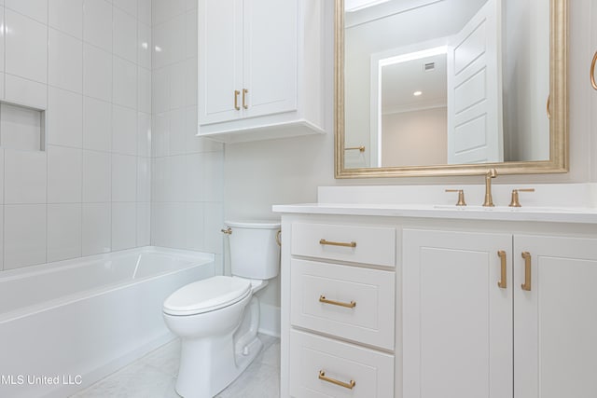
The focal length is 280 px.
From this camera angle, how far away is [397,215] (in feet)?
3.27

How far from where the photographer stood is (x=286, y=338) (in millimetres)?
1215

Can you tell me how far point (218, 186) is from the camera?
216cm

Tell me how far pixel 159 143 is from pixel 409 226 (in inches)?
90.4

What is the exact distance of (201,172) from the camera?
2250mm

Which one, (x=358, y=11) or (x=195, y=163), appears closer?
(x=358, y=11)

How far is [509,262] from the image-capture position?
0.85 m

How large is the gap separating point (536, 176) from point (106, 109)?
9.14 feet

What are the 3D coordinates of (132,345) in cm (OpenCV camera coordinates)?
(-96, 85, 163)

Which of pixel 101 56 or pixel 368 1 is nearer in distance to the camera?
pixel 368 1

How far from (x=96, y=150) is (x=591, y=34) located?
9.57 feet

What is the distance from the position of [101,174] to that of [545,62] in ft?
9.14

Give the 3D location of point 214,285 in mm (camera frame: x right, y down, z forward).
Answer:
(-460, 473, 1538)

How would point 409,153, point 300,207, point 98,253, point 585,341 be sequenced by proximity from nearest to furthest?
point 585,341
point 300,207
point 409,153
point 98,253

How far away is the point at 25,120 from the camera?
1832 mm

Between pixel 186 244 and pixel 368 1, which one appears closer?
pixel 368 1

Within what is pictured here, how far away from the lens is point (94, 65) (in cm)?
213

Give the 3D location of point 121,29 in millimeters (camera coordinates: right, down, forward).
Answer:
(-1442, -1385, 2303)

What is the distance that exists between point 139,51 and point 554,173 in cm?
298

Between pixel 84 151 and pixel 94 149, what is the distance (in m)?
0.08

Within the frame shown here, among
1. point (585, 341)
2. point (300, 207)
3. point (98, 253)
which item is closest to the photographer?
point (585, 341)

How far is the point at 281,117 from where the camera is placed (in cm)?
150

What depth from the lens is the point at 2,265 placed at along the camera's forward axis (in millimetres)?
1672
